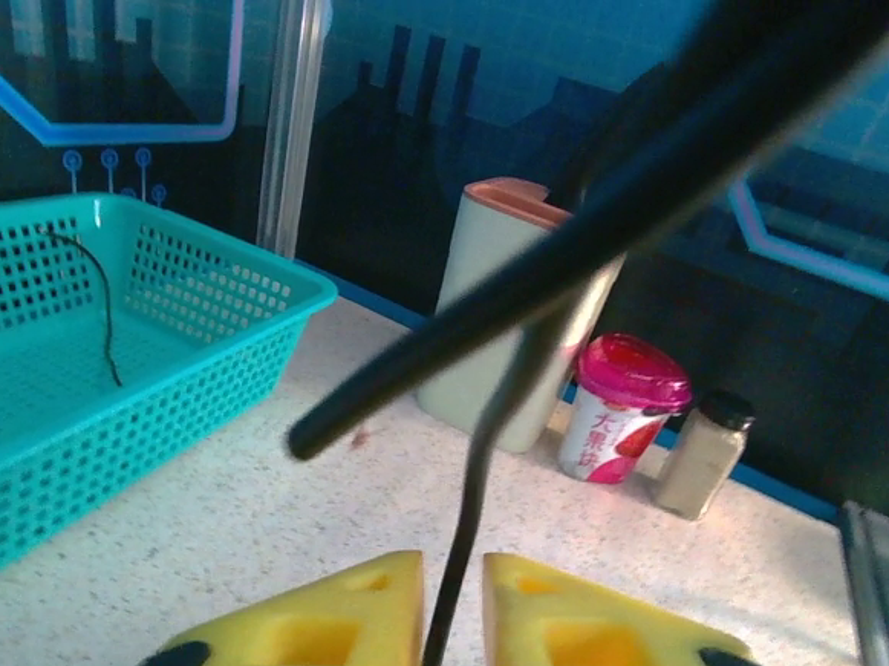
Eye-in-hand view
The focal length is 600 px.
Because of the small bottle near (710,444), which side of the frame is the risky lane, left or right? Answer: Right
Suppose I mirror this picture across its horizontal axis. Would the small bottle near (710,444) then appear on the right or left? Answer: Right
